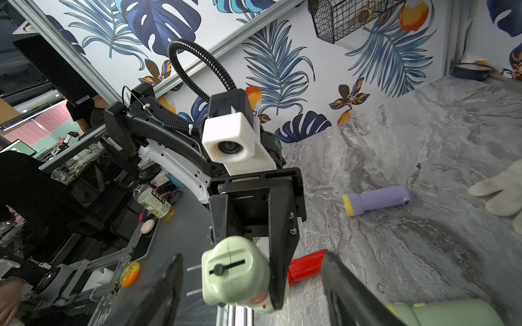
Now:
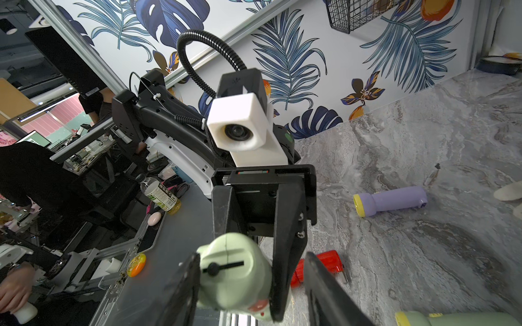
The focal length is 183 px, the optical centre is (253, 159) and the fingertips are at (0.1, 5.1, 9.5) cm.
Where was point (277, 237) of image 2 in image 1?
[271, 235]
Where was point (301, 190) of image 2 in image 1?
[290, 192]
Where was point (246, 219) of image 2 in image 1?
[243, 222]
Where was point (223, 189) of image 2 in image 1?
[219, 197]
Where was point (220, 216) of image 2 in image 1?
[219, 222]
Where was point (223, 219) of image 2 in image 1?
[222, 225]
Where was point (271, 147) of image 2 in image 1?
[260, 156]
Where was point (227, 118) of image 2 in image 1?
[219, 137]
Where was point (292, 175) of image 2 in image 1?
[281, 178]
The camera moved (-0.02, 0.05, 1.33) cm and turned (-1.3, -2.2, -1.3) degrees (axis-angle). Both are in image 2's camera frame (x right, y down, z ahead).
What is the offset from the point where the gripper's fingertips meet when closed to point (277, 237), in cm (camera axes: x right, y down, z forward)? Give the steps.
Match in image 1: (271, 235)
Lens distortion: small
Without the rotation = (271, 235) rotated by (1.3, 2.2, 1.3) degrees = (276, 231)
Parallax in y = 231 - 237 = -6 px, too small to triangulate
Estimated depth ~ 12.4 cm
Right of the camera ~ 1.6 cm
Down from the camera ~ 4.9 cm
Offset = (right, down, depth) - fingertips = (1.6, 4.9, 12.4) - (0.1, 5.1, 9.5) = (1.5, -0.2, 2.9) cm
Would the fingertips close on that exact spot? no
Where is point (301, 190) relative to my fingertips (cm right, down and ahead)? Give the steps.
Match in image 1: (290, 192)
Lens distortion: small
Without the rotation = (290, 192) rotated by (1.3, 2.2, 1.3) degrees = (296, 189)
Parallax in x = 296 - 301 = -5 px, too small to triangulate
Estimated depth ~ 14.6 cm
Right of the camera ~ 3.9 cm
Down from the camera ~ 2.3 cm
Offset = (right, down, depth) - fingertips = (3.9, 2.3, 14.6) - (0.1, 5.1, 9.5) = (3.8, -2.8, 5.1) cm
Would the fingertips close on that exact spot? no
